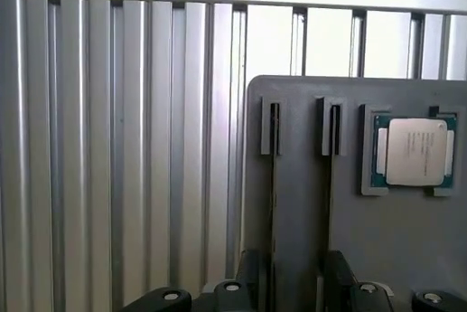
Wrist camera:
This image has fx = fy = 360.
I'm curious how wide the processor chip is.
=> The real-world width of the processor chip is close to 3.8 cm.
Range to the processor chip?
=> The processor chip sits 22.0 cm from the camera.
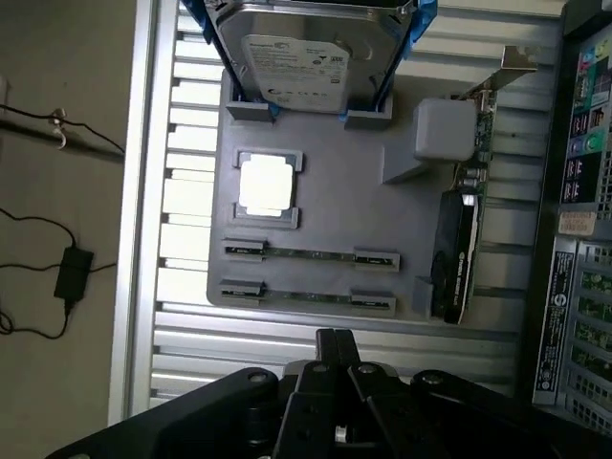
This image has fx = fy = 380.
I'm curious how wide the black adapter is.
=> The real-world width of the black adapter is close to 9.7 cm.
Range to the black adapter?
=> The black adapter sits 122.9 cm from the camera.
